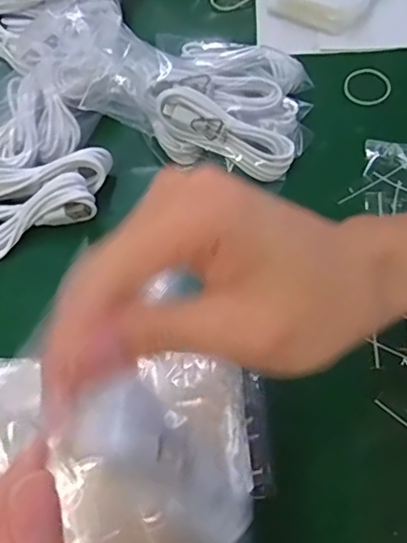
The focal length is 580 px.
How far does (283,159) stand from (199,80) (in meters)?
0.079

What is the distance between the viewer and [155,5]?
1.783ft

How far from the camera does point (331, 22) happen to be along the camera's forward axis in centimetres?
44.6

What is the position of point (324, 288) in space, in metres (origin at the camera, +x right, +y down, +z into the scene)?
(0.039, 0.005, 0.189)

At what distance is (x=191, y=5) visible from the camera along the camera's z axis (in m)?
0.531

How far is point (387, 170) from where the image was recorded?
37.9 cm

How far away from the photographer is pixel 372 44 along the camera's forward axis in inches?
17.41

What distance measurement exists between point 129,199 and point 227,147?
0.078 m

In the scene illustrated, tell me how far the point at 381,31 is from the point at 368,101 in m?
0.076

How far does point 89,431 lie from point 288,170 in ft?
0.838

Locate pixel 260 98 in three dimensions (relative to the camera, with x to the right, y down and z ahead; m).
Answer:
(0.039, -0.119, 0.387)

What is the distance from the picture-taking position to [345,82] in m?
0.422

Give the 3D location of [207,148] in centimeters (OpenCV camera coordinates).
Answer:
(0.3, -8.2, 37.7)

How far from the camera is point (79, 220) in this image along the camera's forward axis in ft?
1.219

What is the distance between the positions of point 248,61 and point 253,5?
0.379 ft

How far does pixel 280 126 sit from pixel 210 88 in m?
0.054

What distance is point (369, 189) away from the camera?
370 millimetres

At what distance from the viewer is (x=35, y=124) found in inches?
15.76
